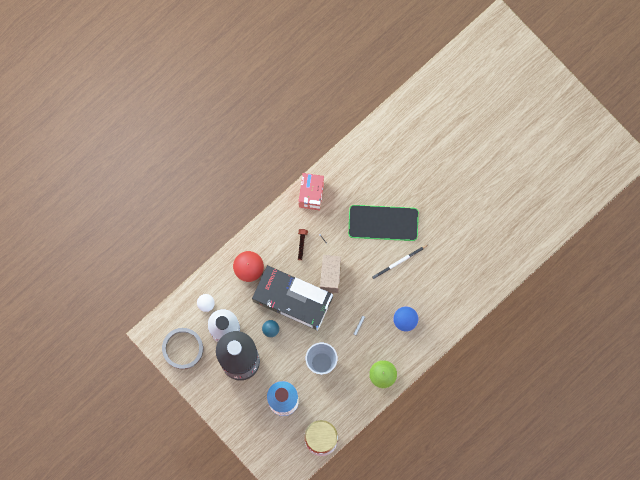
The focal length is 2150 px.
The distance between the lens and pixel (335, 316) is 4.89 metres.
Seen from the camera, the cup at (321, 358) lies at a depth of 4.87 metres.
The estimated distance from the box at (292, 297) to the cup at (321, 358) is 0.16 metres.
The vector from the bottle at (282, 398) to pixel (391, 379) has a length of 0.28 metres.
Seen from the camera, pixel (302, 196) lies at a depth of 4.85 metres.
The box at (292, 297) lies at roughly 4.84 metres from the camera.
